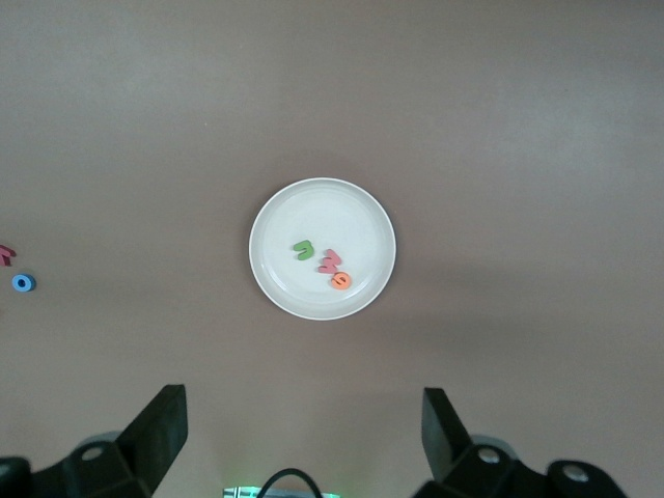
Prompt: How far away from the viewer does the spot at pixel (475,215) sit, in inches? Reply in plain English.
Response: From the viewpoint of this photo, the spot at pixel (475,215) is 22.3 in away.

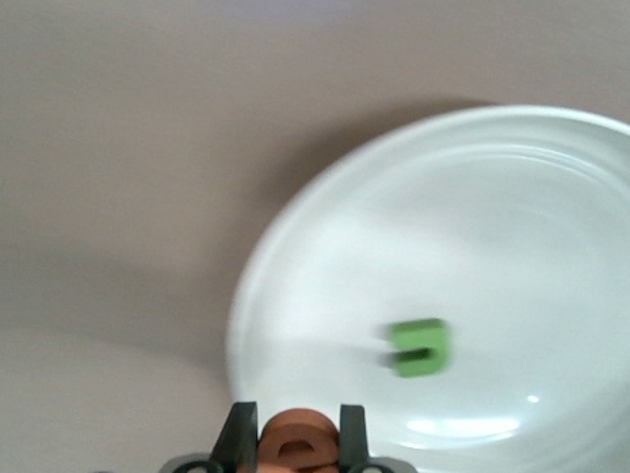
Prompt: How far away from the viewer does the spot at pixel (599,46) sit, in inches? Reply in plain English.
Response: From the viewpoint of this photo, the spot at pixel (599,46) is 7.0 in away.

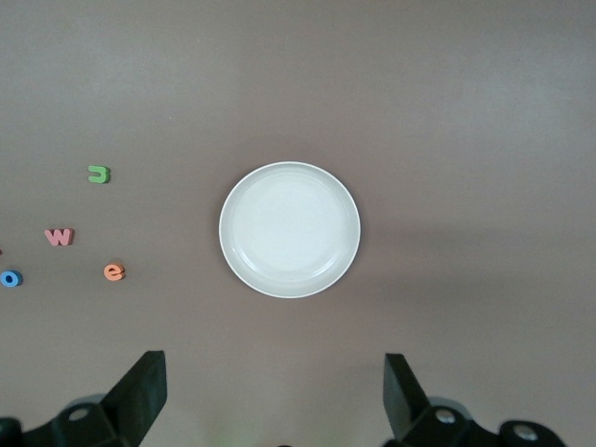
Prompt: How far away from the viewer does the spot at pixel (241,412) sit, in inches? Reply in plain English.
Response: From the viewpoint of this photo, the spot at pixel (241,412) is 24.2 in away.

